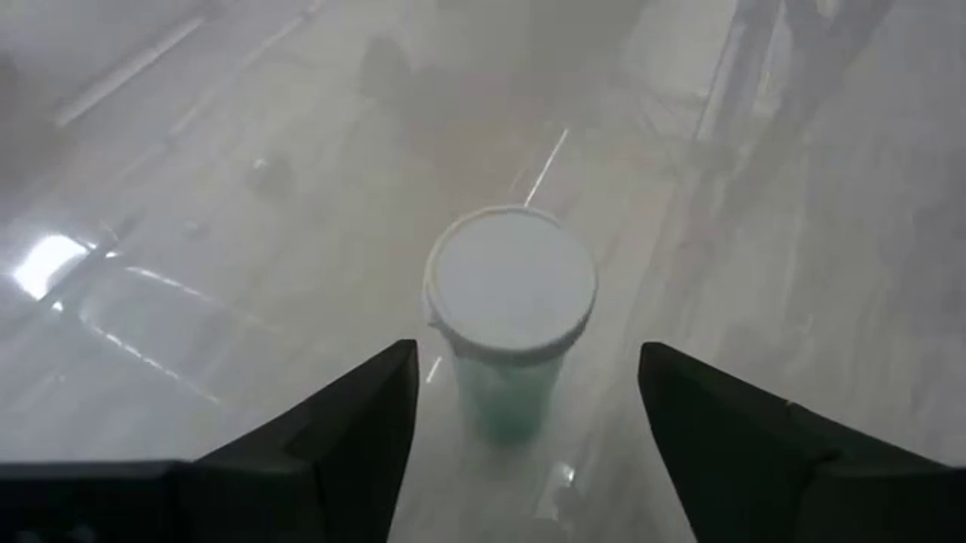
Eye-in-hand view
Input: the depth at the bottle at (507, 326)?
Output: ~73 mm.
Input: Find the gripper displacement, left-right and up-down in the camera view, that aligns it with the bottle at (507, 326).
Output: 7 mm to the left / 23 mm up.
